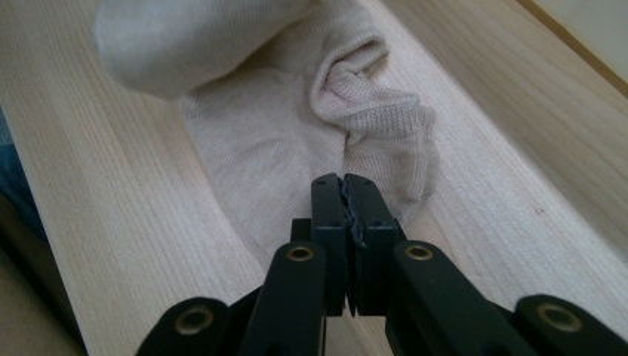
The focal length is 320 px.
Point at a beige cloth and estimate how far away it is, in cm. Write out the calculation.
Position in the image: (264, 64)
Edges: (200, 153), (370, 19)
Span in the image = √((370 − 200)² + (153 − 19)²) = 216 px
Real span ≈ 8.3 cm
Depth = focal length × real span / span in the image = 320 × 8.3 / 216 = 12.3 cm
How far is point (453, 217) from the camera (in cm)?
11.2
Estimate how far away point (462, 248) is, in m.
0.109
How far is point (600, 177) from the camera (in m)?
0.111
